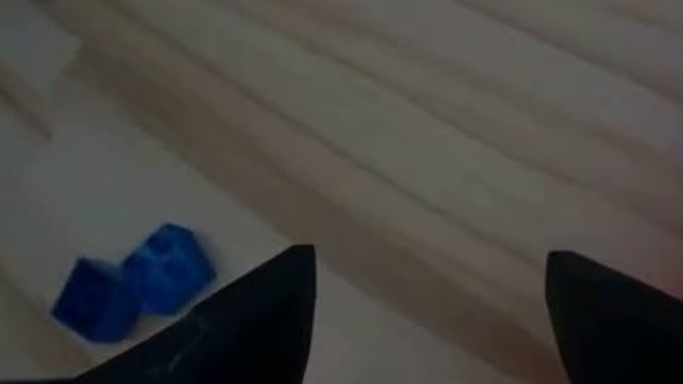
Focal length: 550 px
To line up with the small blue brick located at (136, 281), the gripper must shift left.
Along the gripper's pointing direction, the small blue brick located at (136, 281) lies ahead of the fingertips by 13.2 cm.
